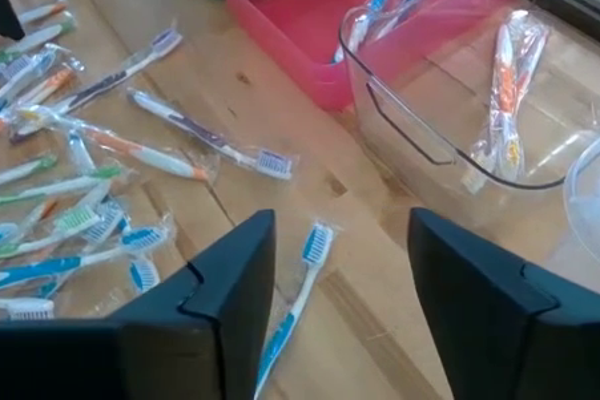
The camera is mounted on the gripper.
The axial distance from the jaws to the blue-bristled toothbrush @ x=143, y=239 is 16.5 cm.
In image space, the end effector points at the blue-bristled toothbrush @ x=143, y=239 after moving down.
In the photo, the blue-bristled toothbrush @ x=143, y=239 is found to the left of the gripper.
